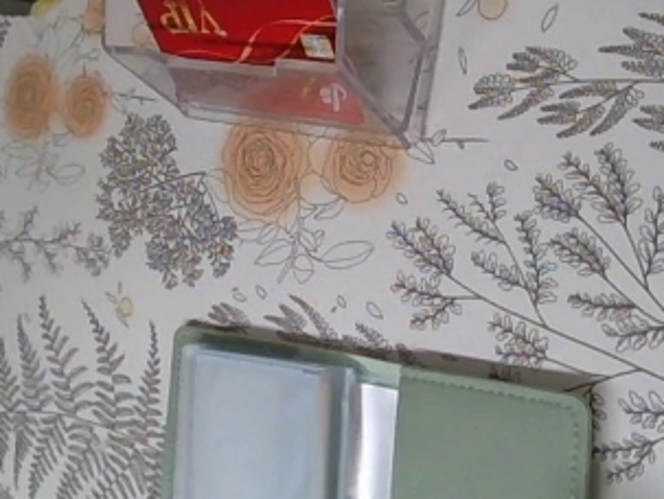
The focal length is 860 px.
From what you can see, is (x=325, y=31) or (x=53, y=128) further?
(x=53, y=128)

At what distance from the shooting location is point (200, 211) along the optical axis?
32.3cm

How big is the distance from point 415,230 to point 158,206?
0.381 ft

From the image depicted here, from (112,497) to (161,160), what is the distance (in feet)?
0.453

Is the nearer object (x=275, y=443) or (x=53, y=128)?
(x=275, y=443)

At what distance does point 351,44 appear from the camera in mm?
243

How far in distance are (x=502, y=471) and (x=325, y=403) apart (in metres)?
0.060

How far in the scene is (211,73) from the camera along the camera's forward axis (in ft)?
0.916

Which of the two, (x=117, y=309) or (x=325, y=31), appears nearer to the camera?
(x=325, y=31)

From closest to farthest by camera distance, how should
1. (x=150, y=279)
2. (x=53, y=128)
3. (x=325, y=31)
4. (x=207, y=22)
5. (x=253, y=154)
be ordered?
(x=325, y=31) < (x=207, y=22) < (x=253, y=154) < (x=150, y=279) < (x=53, y=128)

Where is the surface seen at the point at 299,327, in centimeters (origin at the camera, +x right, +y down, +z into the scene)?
(-1.2, 2.6, 29.6)

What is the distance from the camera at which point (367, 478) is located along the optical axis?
27.3 centimetres

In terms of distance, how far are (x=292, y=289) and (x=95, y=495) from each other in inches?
5.35

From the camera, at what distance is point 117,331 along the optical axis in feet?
1.151

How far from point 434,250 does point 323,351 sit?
0.052 m

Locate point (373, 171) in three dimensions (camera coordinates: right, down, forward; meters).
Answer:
(0.013, -0.026, 0.278)

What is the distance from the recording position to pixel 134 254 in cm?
34.5

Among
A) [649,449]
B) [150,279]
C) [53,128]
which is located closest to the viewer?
[649,449]

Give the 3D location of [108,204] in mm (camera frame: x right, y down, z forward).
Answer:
(-94, -19, 354)

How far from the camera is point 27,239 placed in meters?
0.387

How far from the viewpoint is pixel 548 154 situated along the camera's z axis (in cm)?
24.4

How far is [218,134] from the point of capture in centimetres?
31.8
